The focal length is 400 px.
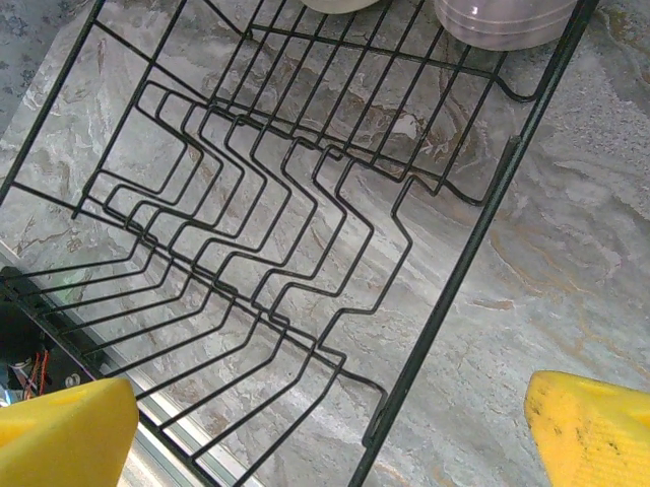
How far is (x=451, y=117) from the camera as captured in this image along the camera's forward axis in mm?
297

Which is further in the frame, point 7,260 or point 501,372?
point 7,260

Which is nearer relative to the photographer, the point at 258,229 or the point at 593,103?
the point at 593,103

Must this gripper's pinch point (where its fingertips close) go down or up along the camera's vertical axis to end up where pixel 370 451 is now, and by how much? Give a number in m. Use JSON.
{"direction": "down", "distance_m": 0.050}

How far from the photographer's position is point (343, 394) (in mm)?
285

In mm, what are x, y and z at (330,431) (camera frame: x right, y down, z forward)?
(3, 135, 283)

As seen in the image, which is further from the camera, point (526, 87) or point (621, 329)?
point (526, 87)

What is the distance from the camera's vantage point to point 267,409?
0.305 meters

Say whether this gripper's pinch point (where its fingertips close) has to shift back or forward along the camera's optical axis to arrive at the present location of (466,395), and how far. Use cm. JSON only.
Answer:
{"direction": "forward", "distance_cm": 16.1}

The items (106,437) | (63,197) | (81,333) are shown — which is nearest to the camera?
(106,437)

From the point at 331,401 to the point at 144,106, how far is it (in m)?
0.367

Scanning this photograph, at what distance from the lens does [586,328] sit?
23.7cm

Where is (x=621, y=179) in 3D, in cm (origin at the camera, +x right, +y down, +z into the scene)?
(18.5, -4.1, 24.6)

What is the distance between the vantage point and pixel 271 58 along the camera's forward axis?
37.8 cm

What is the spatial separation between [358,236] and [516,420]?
161 millimetres

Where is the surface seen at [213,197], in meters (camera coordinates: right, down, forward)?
(-0.105, -0.044, 0.369)

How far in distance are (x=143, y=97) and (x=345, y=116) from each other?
250 millimetres

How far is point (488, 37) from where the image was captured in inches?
10.07

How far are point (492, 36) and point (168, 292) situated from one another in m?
0.331

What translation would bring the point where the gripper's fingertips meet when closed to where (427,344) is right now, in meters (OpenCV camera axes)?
(0.040, 0.006, 0.068)

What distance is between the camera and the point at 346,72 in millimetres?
342

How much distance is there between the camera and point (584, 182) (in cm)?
25.4

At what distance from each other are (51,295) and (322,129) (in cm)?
34.8

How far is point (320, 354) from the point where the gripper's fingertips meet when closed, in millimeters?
210

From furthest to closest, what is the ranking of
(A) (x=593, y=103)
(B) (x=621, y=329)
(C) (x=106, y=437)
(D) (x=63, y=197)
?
1. (D) (x=63, y=197)
2. (A) (x=593, y=103)
3. (B) (x=621, y=329)
4. (C) (x=106, y=437)

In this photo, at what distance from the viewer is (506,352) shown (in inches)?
9.88

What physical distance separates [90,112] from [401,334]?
44.6 cm
